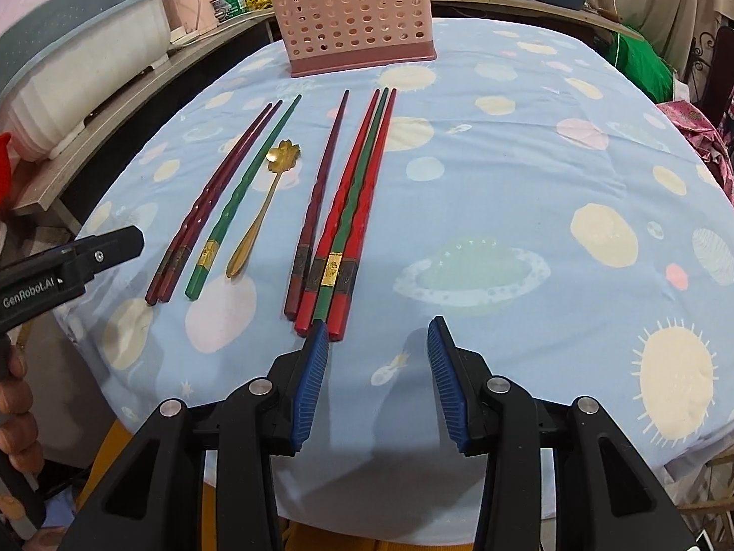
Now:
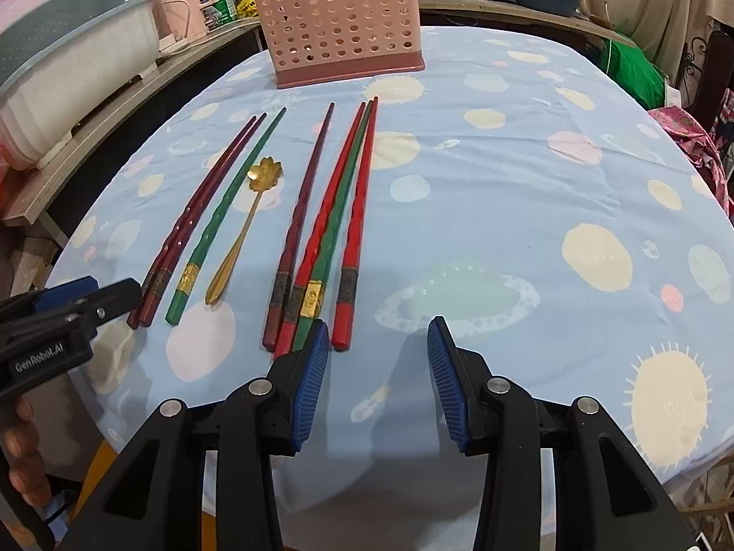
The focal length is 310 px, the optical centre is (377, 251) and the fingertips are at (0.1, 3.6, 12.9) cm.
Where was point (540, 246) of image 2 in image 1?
[550, 224]
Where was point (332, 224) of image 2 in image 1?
[351, 201]
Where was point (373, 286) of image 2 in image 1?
[391, 258]
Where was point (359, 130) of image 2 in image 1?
[375, 116]
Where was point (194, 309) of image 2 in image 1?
[214, 283]
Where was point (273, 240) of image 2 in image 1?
[293, 217]
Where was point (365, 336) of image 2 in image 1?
[383, 305]
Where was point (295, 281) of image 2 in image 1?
[316, 253]
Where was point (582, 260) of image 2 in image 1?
[590, 237]
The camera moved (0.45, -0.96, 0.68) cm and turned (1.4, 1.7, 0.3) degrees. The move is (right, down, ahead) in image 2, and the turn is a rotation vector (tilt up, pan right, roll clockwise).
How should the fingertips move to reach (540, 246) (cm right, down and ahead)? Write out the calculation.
Match in image 1: (550, 224)
Lens distortion: too large to triangulate
Estimated depth: about 14.7 cm
Right of the camera: about 8.6 cm
Down from the camera: about -0.3 cm
From the fingertips = (right, down, depth) - fingertips = (8.6, -0.3, 14.7) - (0.1, 3.6, 12.9) = (8.5, -3.9, 1.8) cm
Would closing now pinch that exact spot? no
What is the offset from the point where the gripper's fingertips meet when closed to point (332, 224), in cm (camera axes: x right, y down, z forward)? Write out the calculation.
Match in image 1: (351, 201)
Lens distortion: small
Without the rotation = (351, 201) rotated by (-1.4, -1.7, -0.3) degrees = (342, 209)
Disparity in y = 209 - 224 = -15 px
Pixels from centre = 209 - 251 = -42 px
Depth = (focal length * move down - pixels from centre * move ahead) / disparity = (310 * (-0.96) - (-42) * 0.68) / (-15) = (-297.6 - (-28.56)) / (-15) = -269.04 / (-15) = 17.9 cm
Right of the camera = (x - centre x) * depth / focal length = (332 - 377) * 17.9 / 310 = -2.6 cm
Down from the camera = (y - centre y) * depth / focal length = (224 - 251) * 17.9 / 310 = -1.6 cm
From the fingertips = (right, down, depth) - fingertips = (-2.6, -1.6, 17.9) - (0.1, 3.6, 12.9) = (-2.7, -5.2, 5.0) cm
Would closing now pinch that exact spot? no
